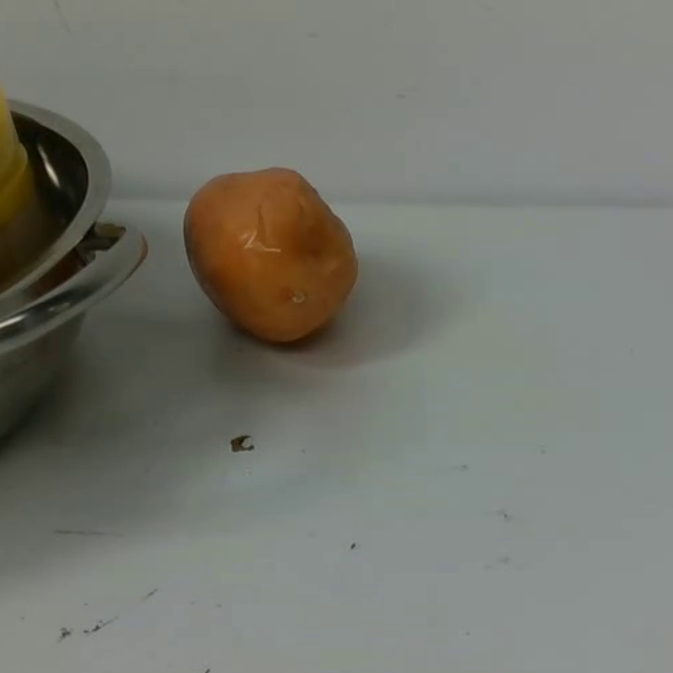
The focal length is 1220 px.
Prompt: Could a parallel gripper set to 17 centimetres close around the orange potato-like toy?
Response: Yes

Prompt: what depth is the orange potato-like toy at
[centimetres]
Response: 44.5 centimetres

